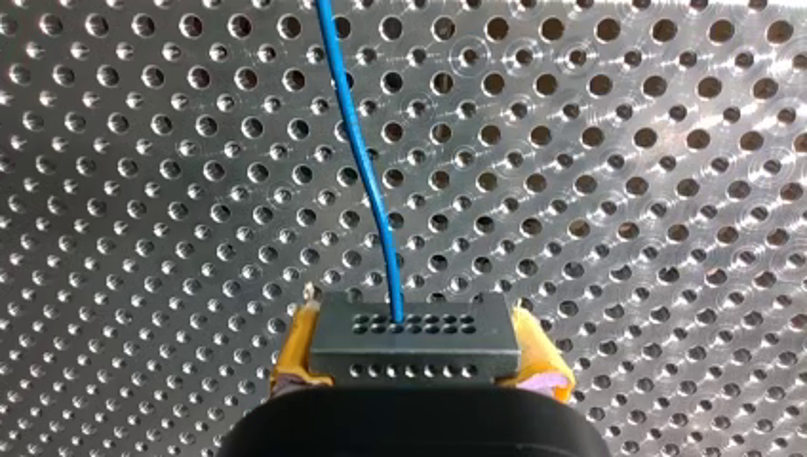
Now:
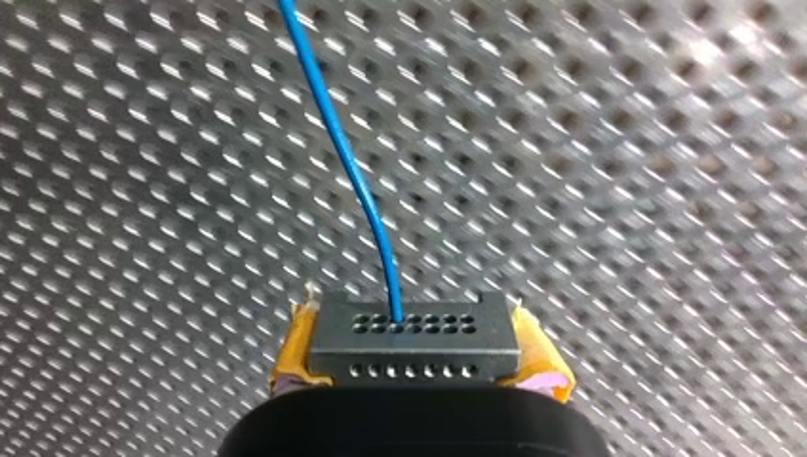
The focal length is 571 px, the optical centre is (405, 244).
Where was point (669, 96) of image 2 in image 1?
[728, 216]
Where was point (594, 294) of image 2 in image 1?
[649, 393]
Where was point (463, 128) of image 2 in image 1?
[533, 238]
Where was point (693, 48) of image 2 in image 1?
[752, 176]
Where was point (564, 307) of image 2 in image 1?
[619, 405]
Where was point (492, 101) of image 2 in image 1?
[562, 215]
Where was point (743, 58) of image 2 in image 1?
[796, 186]
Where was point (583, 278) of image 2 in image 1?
[639, 379]
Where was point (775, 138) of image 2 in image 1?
out of view
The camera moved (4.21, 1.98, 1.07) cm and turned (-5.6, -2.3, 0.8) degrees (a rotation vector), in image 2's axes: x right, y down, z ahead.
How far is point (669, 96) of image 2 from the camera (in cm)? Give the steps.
Match in image 1: (728, 216)
Lens distortion: small
Corrected for the turn = (728, 216) rotated by (5.6, 2.3, -0.8) degrees = (762, 153)
Disparity in x = 762 - 669 = 93 px
Pixels from centre = 762 - 405 = 357 px
Depth = (focal length * move right - pixels from centre * move ahead) / disparity = (571 * 4.21 - 357 * 1.07) / 93 = (2403.91 - 381.99) / 93 = 2021.92 / 93 = 21.7 cm
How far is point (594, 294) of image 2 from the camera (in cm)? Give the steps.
Match in image 1: (649, 393)
Lens distortion: small
Corrected for the turn = (649, 393) rotated by (5.6, 2.3, -0.8) degrees = (673, 333)
Disparity in x = 673 - 594 = 79 px
Pixels from centre = 673 - 405 = 268 px
Depth = (focal length * move right - pixels from centre * move ahead) / disparity = (571 * 4.21 - 268 * 1.07) / 79 = (2403.91 - 286.76) / 79 = 2117.15 / 79 = 26.8 cm
